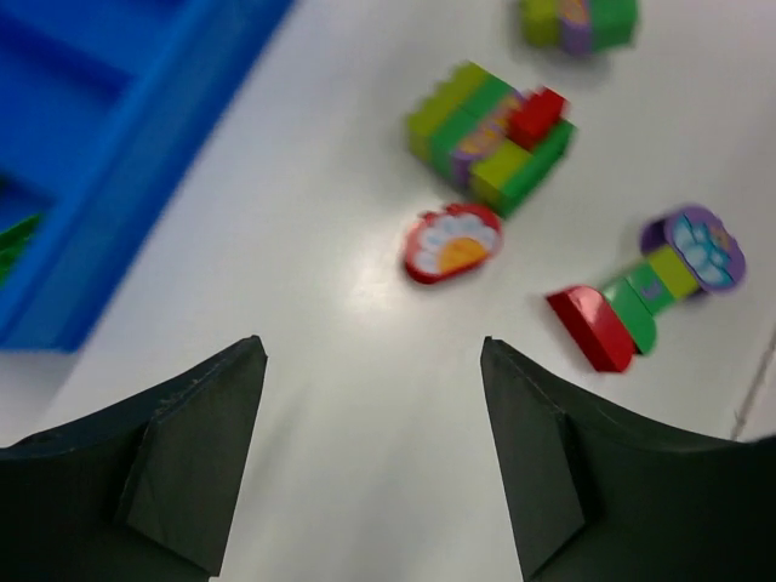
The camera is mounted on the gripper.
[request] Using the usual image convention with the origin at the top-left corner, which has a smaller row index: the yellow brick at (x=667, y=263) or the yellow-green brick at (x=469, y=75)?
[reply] The yellow-green brick.
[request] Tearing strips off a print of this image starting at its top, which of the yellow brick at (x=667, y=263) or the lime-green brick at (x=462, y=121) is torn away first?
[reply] The lime-green brick.
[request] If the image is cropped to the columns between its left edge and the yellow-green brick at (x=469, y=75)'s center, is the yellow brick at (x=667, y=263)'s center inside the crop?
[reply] No.
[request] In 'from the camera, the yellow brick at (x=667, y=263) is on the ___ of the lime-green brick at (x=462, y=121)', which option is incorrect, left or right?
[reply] Left.
